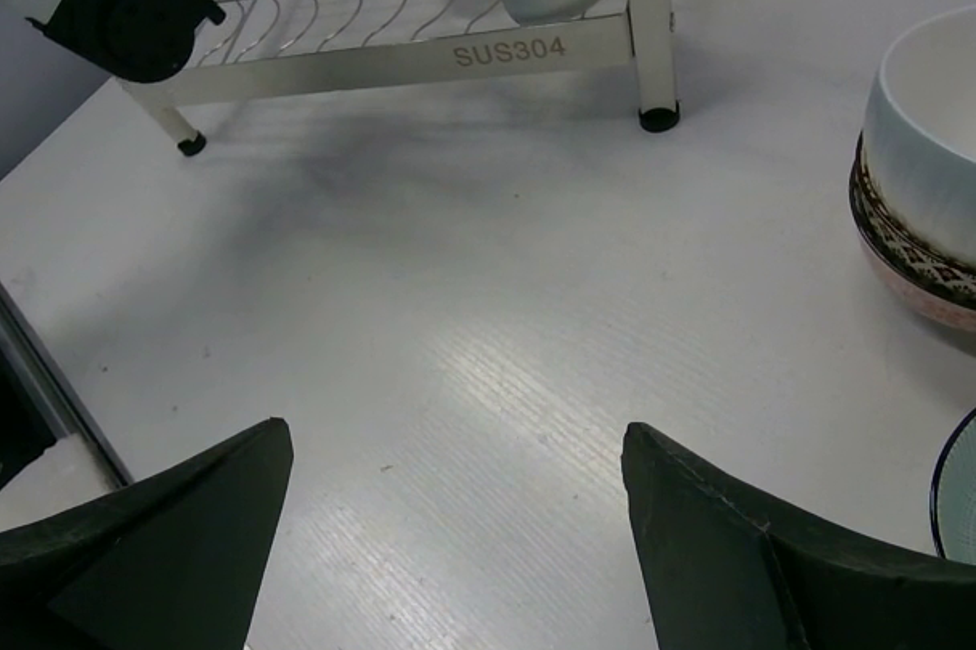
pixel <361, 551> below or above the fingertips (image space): below
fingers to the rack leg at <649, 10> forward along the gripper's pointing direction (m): 0.255
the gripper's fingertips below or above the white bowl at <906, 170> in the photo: below
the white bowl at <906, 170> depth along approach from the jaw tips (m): 0.097
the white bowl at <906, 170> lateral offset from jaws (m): 0.145 to the right
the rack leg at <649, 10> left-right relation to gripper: right
